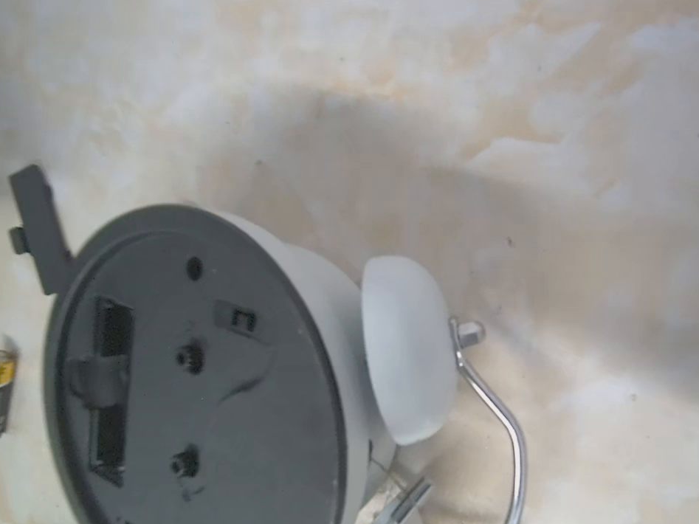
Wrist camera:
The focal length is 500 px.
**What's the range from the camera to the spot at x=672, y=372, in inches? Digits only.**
4.9

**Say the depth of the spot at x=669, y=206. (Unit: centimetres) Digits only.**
12.5

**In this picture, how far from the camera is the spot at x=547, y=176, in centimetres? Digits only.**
14.0

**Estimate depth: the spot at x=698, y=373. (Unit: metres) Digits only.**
0.121

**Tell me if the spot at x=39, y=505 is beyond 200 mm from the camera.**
Yes

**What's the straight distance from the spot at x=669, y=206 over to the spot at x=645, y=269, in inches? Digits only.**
0.6

